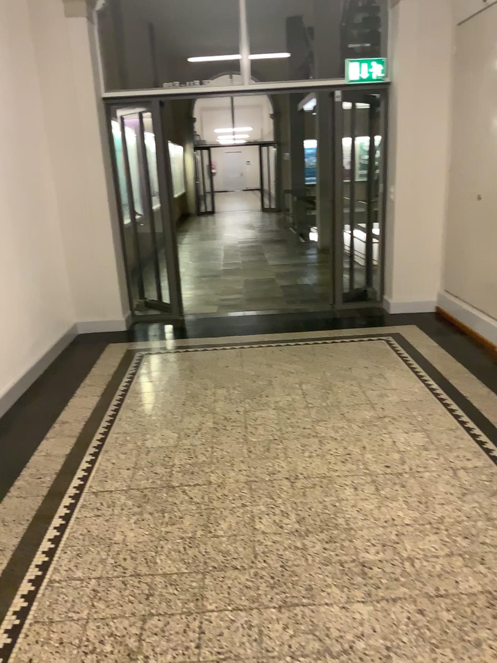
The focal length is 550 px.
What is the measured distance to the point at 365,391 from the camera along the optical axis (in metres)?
3.67

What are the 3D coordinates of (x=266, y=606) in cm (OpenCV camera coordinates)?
(7, 99, 193)

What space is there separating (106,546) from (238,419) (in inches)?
49.3

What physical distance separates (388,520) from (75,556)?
4.30ft

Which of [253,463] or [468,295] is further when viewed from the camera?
[468,295]

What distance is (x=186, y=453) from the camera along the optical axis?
9.83 feet

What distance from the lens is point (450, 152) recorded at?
4.94m

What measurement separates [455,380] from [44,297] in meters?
3.27

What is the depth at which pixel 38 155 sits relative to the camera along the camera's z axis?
4625 mm

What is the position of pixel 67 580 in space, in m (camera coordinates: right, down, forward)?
(-0.69, 0.98, 2.11)

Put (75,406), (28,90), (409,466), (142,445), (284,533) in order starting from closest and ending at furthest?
(284,533) < (409,466) < (142,445) < (75,406) < (28,90)

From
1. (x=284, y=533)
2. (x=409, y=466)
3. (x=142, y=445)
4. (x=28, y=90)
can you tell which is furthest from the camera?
(x=28, y=90)

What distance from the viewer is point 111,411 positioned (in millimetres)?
3547

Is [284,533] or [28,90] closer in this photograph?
[284,533]

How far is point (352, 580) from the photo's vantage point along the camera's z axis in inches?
79.6

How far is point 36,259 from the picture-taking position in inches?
175

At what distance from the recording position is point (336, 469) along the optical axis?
2766 mm

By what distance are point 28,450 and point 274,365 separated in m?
1.87

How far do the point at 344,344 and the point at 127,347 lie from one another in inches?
74.1

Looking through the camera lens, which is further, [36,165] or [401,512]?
[36,165]

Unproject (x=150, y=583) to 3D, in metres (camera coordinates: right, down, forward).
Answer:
(-0.36, 0.97, 2.06)

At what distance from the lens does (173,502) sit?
2557 mm

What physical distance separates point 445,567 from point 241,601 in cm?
78
